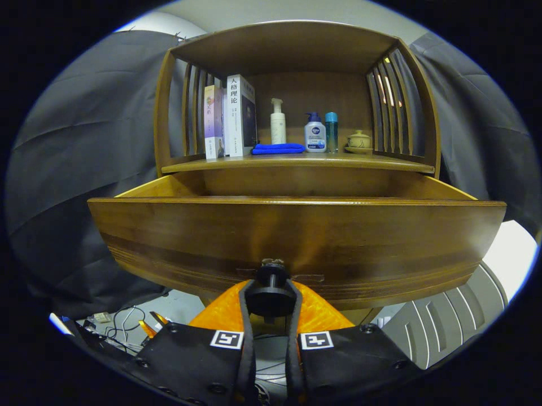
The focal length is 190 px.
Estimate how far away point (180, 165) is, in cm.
32.2
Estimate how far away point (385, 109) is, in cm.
38.4
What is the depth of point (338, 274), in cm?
14.2
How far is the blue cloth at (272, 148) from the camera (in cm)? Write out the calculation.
True size ≈ 13.1 cm
Edges: (253, 149), (304, 148)
Apparent size = √((304 - 253)² + (149 - 148)²) = 51 px
Depth = focal length × true size / apparent size = 190 × 13.1 / 51 = 48.8 cm
